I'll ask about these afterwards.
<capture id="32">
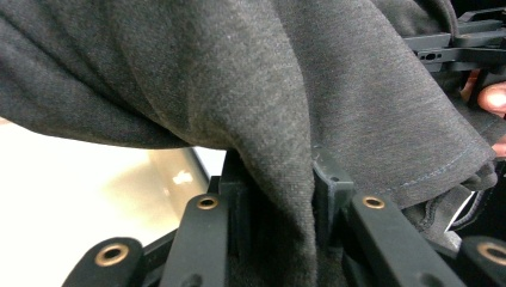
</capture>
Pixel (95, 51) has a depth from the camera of 8.1 cm.
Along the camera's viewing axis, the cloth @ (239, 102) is 6.4 cm out.
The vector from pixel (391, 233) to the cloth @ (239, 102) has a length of 4.5 cm.
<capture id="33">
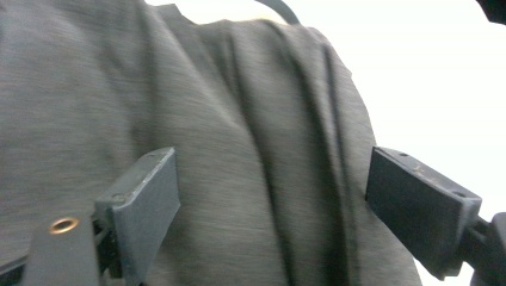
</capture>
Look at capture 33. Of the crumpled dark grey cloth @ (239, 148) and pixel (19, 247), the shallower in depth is pixel (19, 247).
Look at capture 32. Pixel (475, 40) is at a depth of 14.9 cm.
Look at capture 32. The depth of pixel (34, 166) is 23.0 cm.
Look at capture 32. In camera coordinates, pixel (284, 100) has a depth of 6.6 cm.
